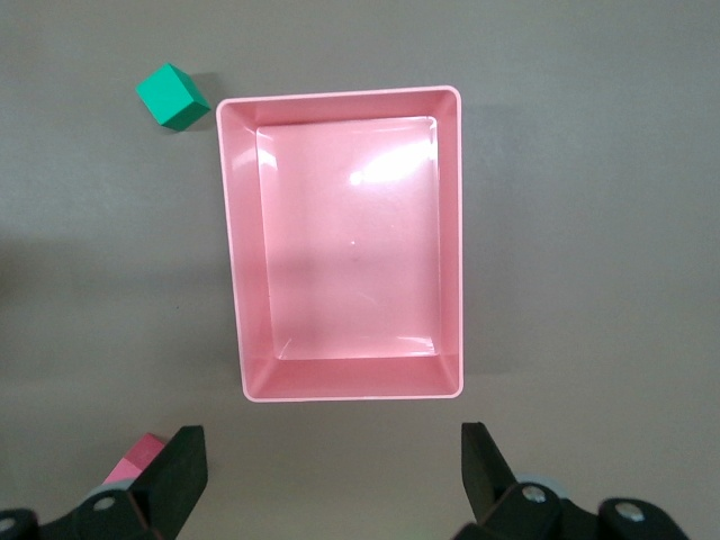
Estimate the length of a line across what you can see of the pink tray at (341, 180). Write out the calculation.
Physical size ≈ 32.3 cm
Edge pixels: (338, 93), (345, 398)
Size in pixels = √((345 - 338)² + (398 - 93)²) = 305 px
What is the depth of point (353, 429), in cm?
59.1
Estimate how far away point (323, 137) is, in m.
0.524
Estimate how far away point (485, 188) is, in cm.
52.6
